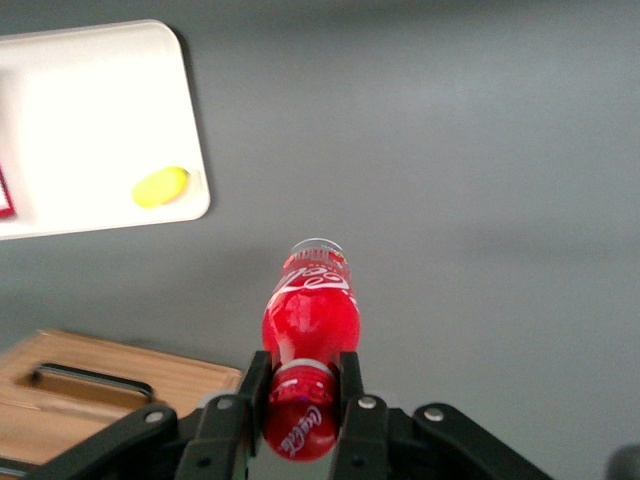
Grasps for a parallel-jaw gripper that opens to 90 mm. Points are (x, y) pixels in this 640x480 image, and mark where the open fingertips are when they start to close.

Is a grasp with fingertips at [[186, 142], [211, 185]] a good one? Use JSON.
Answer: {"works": false, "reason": "misses"}

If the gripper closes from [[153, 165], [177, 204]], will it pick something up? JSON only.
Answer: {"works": true}

